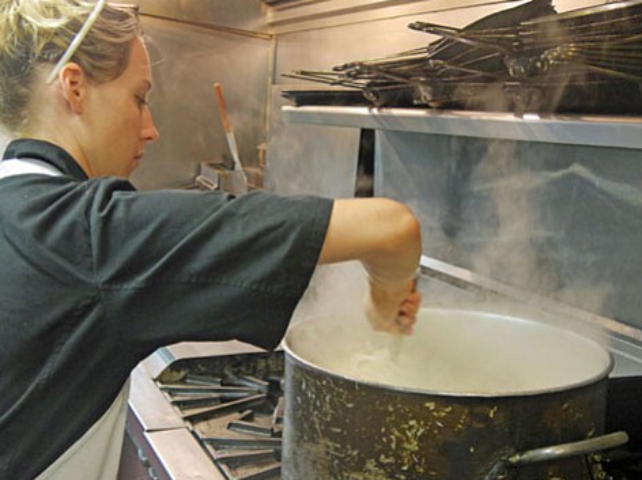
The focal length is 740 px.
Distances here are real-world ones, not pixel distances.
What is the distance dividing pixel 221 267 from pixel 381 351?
579 millimetres

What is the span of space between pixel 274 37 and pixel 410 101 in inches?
62.0

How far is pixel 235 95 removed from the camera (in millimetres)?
3016

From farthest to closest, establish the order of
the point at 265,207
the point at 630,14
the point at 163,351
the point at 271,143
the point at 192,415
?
the point at 271,143
the point at 163,351
the point at 192,415
the point at 630,14
the point at 265,207

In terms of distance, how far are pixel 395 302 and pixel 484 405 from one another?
0.16 meters

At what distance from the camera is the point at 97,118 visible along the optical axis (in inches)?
39.2

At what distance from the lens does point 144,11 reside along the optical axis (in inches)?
109

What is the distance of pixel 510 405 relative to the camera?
33.2 inches

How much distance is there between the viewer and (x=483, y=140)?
185 cm

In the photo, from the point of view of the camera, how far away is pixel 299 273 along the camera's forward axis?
2.42ft

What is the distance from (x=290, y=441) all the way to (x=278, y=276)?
1.17 ft

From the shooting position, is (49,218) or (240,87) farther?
(240,87)

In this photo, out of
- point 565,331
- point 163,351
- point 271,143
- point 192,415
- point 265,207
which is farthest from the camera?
point 271,143

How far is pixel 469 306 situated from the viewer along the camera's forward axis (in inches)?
70.7

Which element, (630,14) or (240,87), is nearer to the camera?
(630,14)

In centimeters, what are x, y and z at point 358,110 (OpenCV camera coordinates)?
(8, -28, 164)

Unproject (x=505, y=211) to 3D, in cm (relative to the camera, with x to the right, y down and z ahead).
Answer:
(43, -7, 178)

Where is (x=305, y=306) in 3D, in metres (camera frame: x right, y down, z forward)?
(-0.04, 0.19, 2.07)

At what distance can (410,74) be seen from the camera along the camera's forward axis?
136 centimetres

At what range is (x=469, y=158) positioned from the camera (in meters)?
1.90

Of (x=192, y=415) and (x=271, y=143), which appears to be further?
(x=271, y=143)

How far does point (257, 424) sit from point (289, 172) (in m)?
1.40

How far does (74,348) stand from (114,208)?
16 cm
